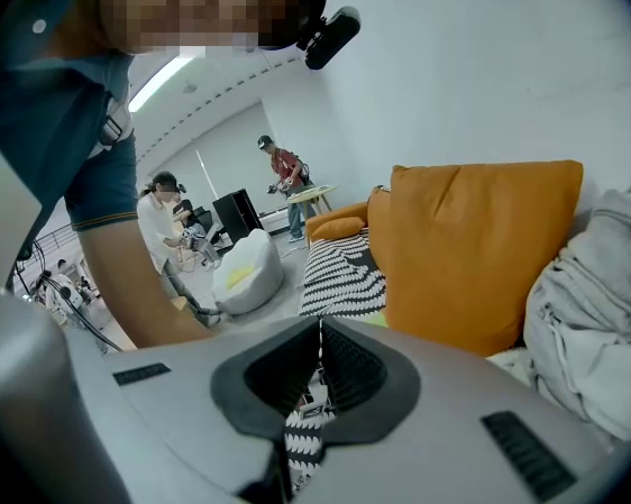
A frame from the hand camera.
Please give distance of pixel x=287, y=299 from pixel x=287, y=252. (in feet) 3.2 ft
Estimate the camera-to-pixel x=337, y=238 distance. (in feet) 4.0 ft
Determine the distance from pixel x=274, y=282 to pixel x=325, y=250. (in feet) 2.0 ft
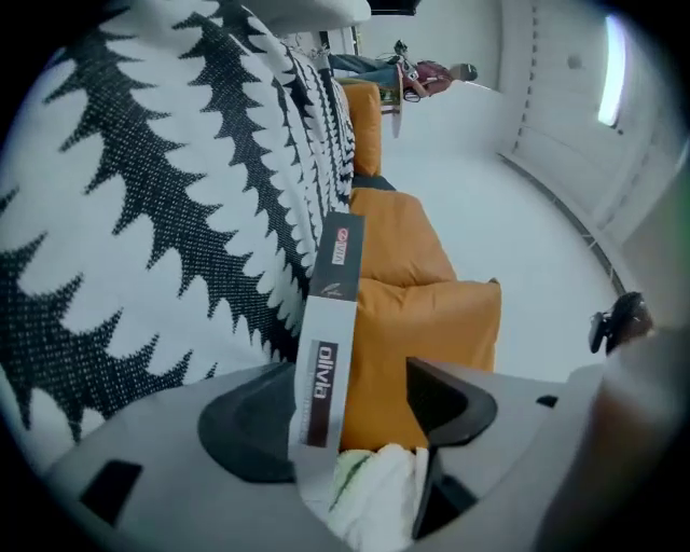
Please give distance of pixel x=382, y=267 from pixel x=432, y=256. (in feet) 0.5 ft
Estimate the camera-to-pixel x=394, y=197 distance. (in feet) 1.8 ft
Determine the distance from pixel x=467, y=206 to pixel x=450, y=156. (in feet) 4.3 ft
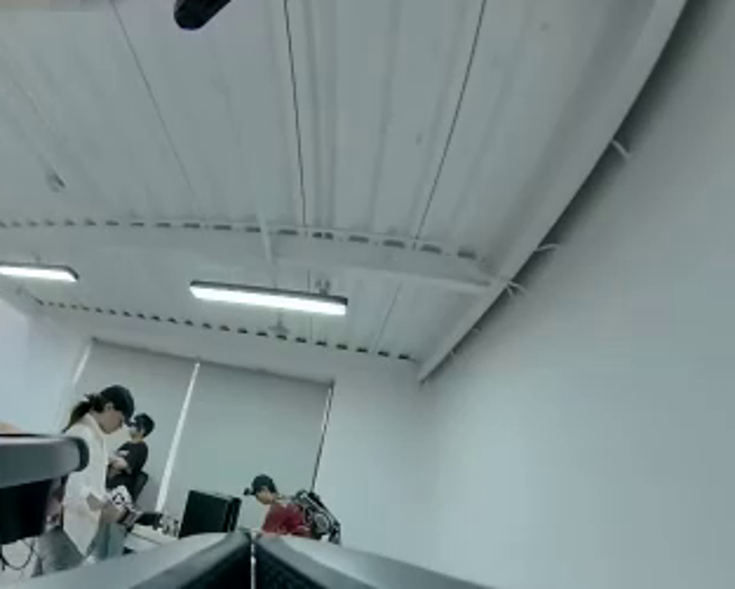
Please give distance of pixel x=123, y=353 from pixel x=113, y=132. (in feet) 10.8 ft
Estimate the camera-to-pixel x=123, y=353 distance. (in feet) 12.5 ft
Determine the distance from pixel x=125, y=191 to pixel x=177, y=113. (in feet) 2.6 ft
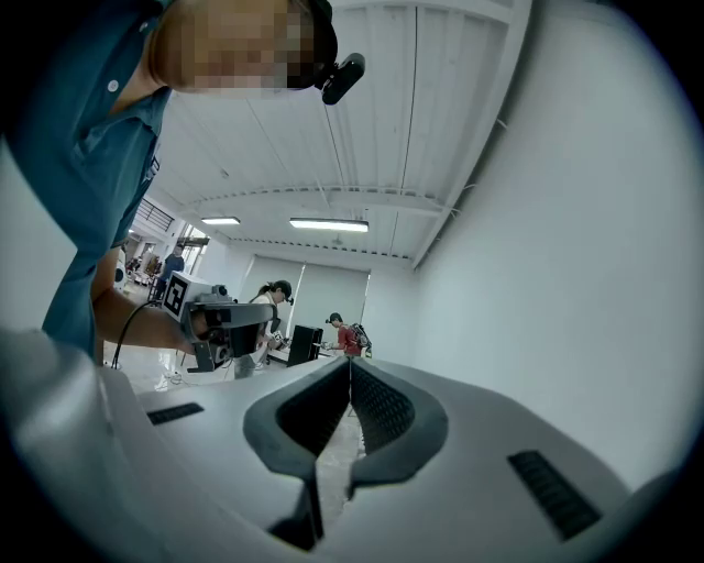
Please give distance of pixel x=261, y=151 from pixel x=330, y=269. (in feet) 9.3 ft
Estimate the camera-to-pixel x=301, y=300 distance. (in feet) 12.6 ft
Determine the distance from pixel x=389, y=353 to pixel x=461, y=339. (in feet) 6.5 ft
